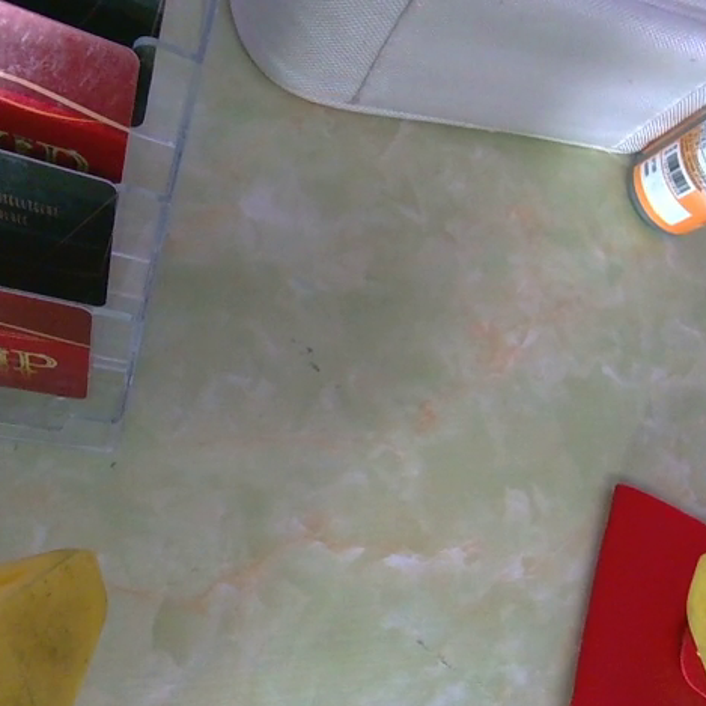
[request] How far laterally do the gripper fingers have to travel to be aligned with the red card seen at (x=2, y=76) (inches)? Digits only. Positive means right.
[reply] -3.4
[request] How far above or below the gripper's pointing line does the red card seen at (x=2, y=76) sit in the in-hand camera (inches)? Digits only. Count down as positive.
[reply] -2.5
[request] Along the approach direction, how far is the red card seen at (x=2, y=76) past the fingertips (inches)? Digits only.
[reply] 2.8
